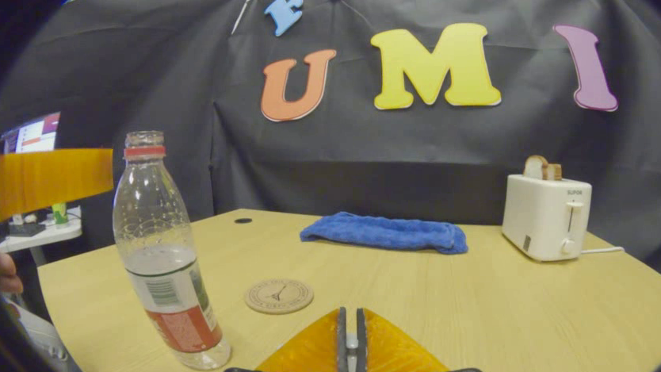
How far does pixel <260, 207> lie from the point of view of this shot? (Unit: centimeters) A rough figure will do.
Pixel <260, 207> sits about 95 centimeters away.

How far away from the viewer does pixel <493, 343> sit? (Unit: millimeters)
Pixel <493, 343> sits about 164 millimeters away.

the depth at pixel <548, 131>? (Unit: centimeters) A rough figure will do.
Maybe 44 centimeters.

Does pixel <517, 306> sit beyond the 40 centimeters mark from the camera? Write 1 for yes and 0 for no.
0

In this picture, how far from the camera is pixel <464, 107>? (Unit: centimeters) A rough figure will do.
Roughly 57 centimeters from the viewpoint.

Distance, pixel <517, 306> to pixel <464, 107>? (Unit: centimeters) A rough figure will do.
roughly 55 centimeters

